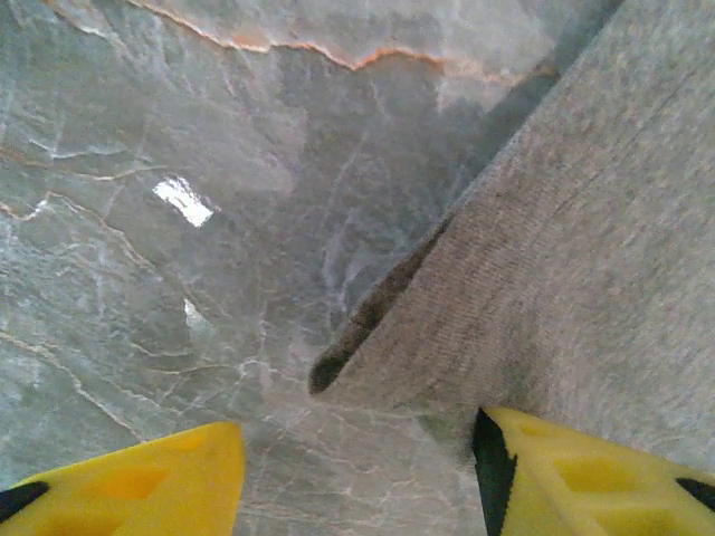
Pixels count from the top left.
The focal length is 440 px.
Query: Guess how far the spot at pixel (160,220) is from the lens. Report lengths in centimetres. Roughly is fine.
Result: Its depth is about 9 cm.
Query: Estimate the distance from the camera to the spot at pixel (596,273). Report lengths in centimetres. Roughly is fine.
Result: Somewhere near 9 cm.
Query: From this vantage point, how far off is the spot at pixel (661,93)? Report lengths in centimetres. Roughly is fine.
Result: I'd estimate 7 cm.
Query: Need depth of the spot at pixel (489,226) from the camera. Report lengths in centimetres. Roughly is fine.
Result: Around 8 cm.
